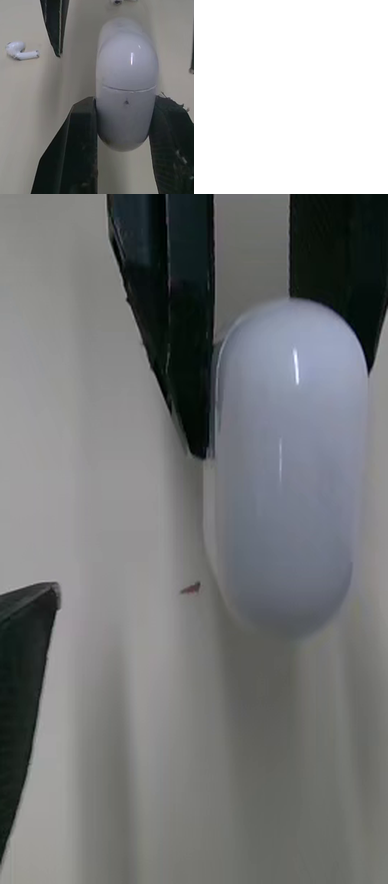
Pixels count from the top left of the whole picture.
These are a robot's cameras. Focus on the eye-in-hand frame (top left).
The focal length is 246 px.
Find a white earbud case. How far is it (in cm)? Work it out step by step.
Pixel: (126, 88)
Edges: (95, 84), (156, 84)
Span in the image = 156 − 95 = 61 px
Physical span ≈ 2.0 cm
Distance from the camera = focal length × physical span ÷ span in the image = 246 × 2.0 ÷ 61 = 8.1 cm
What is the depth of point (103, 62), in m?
0.078
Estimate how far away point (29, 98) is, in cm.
19.9
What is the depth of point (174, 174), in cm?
6.6
